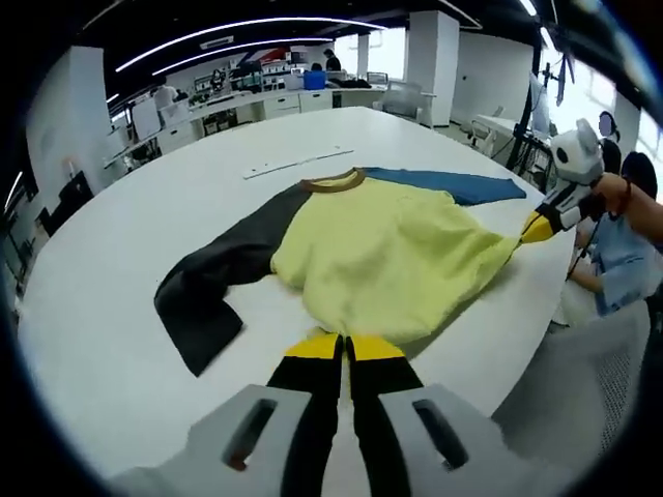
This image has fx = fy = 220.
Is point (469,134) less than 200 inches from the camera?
Yes.
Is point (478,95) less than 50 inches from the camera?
No.
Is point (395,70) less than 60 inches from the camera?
No.
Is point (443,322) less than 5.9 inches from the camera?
No.
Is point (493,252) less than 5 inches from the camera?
No.
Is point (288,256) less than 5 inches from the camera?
No.
